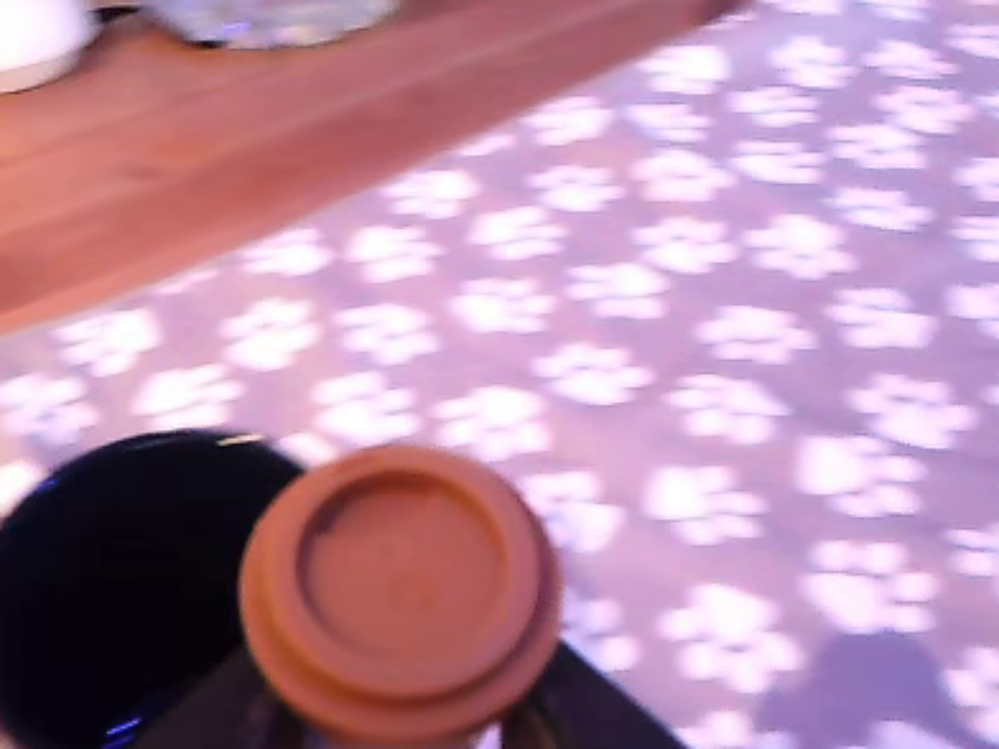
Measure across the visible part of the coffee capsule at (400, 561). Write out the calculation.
Real size ≈ 2.7 cm
Endpoints: (400, 444), (400, 745)
Size in the image = 745 - 444 = 301 px
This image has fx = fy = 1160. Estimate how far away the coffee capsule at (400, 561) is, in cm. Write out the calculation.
Distance = focal length * real size / size in the image = 1160 * 2.7 / 301 = 10.4 cm
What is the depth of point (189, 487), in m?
0.26
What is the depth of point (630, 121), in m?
0.49
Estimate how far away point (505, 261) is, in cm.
42.9
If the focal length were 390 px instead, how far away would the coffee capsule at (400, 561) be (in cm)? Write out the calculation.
Distance = focal length * real size / size in the image = 390 * 2.7 / 301 = 3.5 cm
